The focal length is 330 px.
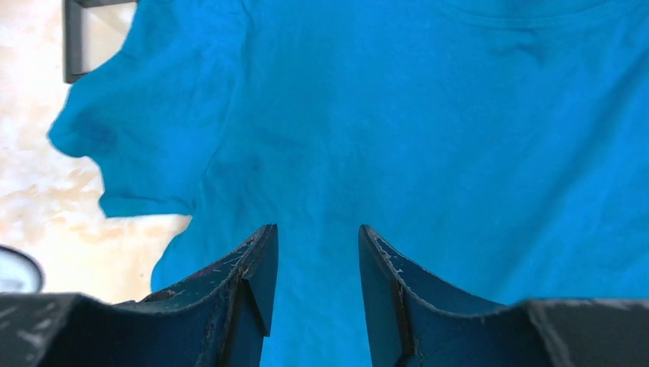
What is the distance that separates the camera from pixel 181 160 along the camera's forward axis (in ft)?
0.792

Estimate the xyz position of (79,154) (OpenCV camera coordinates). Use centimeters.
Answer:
(-17.3, -2.2, 23.2)

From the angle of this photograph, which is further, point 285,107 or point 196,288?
point 285,107

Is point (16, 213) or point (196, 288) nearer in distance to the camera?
point (196, 288)

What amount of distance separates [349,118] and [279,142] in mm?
51

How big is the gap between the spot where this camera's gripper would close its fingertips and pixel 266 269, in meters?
0.037

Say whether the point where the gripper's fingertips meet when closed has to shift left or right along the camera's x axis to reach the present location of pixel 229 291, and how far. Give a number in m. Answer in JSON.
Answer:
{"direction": "left", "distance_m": 0.018}

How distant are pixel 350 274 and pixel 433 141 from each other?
0.105 m

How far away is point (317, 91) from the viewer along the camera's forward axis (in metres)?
0.230

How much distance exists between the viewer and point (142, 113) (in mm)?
231

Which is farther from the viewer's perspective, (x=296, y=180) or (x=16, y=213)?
(x=16, y=213)

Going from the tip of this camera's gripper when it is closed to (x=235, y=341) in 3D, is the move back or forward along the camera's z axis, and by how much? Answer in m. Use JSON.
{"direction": "back", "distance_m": 0.071}

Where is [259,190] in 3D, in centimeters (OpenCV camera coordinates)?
(-4.6, 0.3, 23.3)

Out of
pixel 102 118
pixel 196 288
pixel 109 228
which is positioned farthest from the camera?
pixel 109 228

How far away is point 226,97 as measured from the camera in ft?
0.777

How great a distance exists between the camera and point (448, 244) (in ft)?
0.706

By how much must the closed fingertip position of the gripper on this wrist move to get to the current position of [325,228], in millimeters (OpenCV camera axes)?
(5, 9, 78)

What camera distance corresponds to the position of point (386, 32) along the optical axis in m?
0.223

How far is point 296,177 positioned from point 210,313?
0.171 m

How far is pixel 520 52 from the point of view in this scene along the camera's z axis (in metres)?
0.210

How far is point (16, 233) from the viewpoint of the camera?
26.5 centimetres

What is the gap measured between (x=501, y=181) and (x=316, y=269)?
0.442ft

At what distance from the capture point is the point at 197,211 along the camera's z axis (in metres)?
0.226

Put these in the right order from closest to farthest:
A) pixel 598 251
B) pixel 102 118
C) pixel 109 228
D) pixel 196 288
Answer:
pixel 196 288, pixel 598 251, pixel 102 118, pixel 109 228

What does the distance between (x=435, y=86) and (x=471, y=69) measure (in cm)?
2.5

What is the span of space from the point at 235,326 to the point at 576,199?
8.61 inches

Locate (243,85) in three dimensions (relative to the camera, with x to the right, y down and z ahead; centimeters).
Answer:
(-5.8, -7.2, 23.6)
